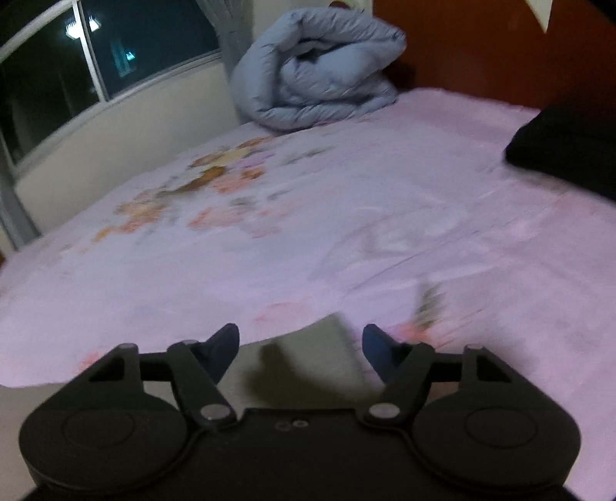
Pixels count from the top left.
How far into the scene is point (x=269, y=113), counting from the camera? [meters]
The depth is 0.643m.
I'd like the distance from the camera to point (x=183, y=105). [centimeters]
That's 136.3cm.
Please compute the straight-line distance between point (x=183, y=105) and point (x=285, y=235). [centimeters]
About 153.1cm.
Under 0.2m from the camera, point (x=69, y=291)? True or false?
false
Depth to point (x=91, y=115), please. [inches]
Maybe 45.5in.
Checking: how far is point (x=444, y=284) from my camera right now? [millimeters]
Looks like 194mm.
